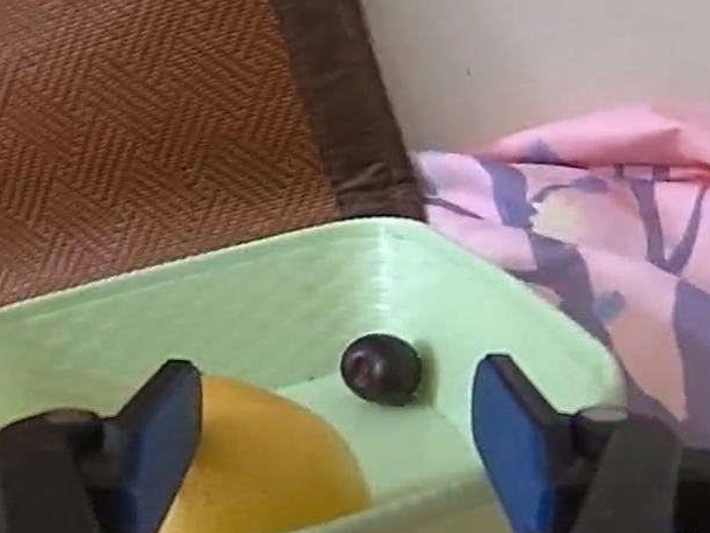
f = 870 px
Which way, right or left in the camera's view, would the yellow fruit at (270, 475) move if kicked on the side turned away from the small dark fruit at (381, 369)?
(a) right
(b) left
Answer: (a)
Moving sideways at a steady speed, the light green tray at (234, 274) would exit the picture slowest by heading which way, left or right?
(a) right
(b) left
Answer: (a)
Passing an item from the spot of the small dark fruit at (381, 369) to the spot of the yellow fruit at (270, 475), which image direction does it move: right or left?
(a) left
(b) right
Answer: (a)
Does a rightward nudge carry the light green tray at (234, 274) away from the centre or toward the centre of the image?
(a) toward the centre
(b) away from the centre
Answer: (a)
